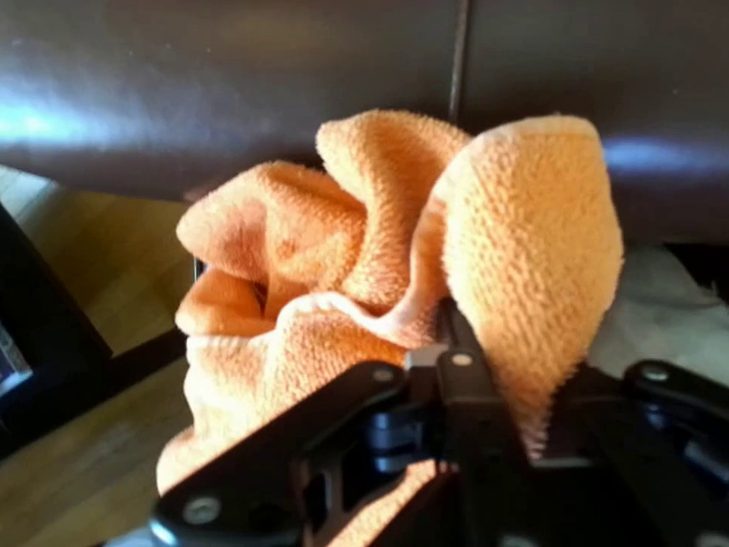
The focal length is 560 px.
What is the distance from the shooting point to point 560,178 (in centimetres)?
13.7

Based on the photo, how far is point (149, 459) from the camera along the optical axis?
4.081ft

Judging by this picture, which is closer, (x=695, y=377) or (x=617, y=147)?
(x=695, y=377)

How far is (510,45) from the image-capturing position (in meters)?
0.210

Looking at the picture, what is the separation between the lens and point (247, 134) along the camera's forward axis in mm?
245

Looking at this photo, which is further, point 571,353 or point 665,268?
point 665,268

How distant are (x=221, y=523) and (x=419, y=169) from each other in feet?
0.410

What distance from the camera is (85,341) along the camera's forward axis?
2.927 ft

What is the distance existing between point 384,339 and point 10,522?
5.359 feet

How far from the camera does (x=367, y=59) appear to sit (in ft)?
0.737

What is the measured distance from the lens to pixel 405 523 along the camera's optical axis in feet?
0.274

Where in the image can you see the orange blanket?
(385,251)

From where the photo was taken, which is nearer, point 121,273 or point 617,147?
point 617,147

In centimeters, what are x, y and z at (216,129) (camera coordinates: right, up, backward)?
(-6.6, 6.4, -24.9)

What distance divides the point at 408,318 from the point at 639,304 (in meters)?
0.154

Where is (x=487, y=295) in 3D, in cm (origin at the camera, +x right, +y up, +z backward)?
(2.9, -0.5, -13.3)

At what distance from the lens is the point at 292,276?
20.8 cm
